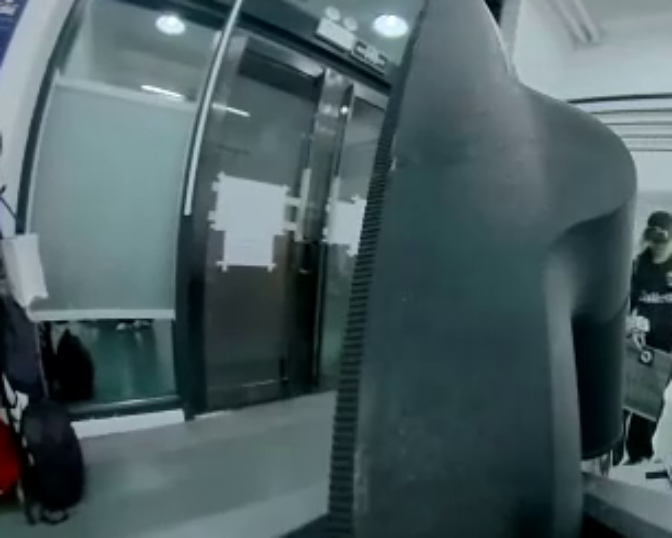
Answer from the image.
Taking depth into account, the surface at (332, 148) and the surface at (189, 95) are 1.0 m apart.
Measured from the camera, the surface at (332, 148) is 2.6 m away.
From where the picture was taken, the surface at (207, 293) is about 2.2 m away.
